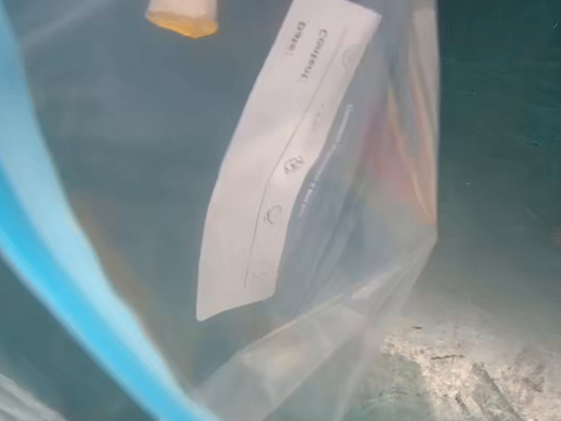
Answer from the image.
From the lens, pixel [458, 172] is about 29 cm away.
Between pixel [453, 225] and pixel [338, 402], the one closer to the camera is pixel [453, 225].
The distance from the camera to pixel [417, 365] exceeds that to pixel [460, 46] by 4 cm.
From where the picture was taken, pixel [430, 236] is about 30 cm away.
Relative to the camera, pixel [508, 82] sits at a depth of 26 cm.
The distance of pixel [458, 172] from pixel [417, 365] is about 12 cm.
